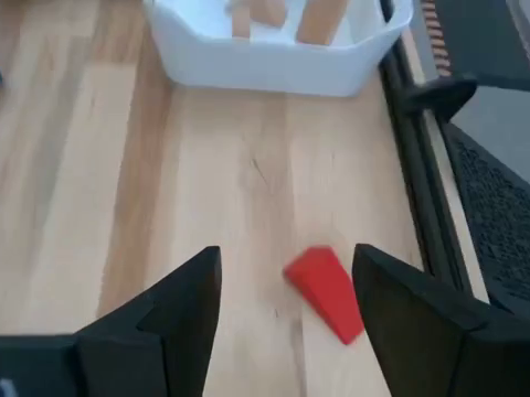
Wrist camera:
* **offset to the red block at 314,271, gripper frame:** 1 in to the right, then 3 in down, then 4 in forward
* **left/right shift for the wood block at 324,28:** 2 in to the right
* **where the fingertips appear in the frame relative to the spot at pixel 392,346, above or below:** above
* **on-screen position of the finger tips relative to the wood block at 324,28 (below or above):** below
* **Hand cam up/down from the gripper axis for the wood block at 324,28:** up
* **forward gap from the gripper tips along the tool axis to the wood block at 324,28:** 10 in
